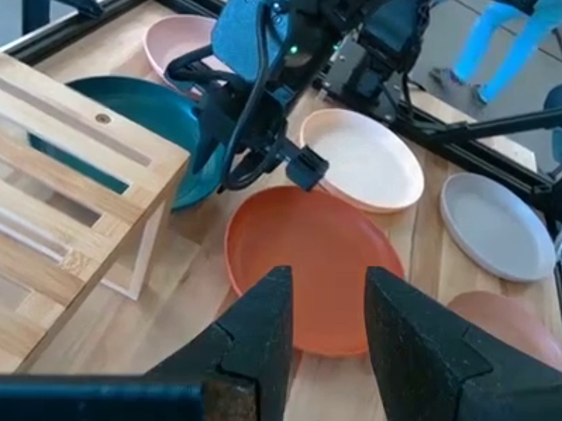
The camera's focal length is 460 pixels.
what's the real distance the point at (251, 79) to the point at (202, 369)
[A] 30 centimetres
[B] 8 centimetres
[C] 16 centimetres
A

Report the depth value at the point at (251, 79).
[A] 98 centimetres
[B] 166 centimetres
[C] 58 centimetres
[D] 34 centimetres
D

i need the depth for the point at (202, 369)
[A] 6 centimetres
[B] 13 centimetres
A

Distance from camera: which is greater, the point at (211, 114) or the point at (534, 293)?
[A] the point at (534, 293)
[B] the point at (211, 114)
A

nearer the camera? the point at (341, 95) or the point at (59, 279)
[A] the point at (59, 279)
[B] the point at (341, 95)
A

Give me the depth of the point at (423, 7).
[A] 117 centimetres
[B] 60 centimetres
[C] 31 centimetres
[D] 16 centimetres
B

